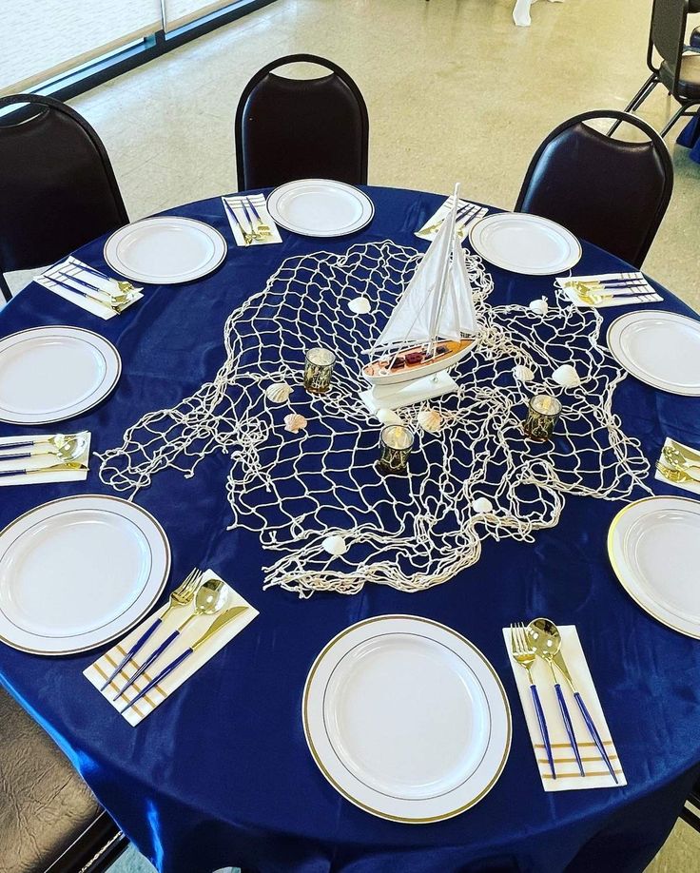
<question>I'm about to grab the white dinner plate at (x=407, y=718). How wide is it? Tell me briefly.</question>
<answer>Something like 0.27 m.</answer>
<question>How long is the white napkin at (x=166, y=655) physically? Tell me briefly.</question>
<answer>About 0.22 m.</answer>
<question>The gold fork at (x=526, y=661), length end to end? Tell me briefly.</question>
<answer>I'd say 0.21 m.</answer>
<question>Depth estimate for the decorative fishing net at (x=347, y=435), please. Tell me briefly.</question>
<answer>Roughly 1.79 m.</answer>
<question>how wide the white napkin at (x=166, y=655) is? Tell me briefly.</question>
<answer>Around 0.09 m across.</answer>
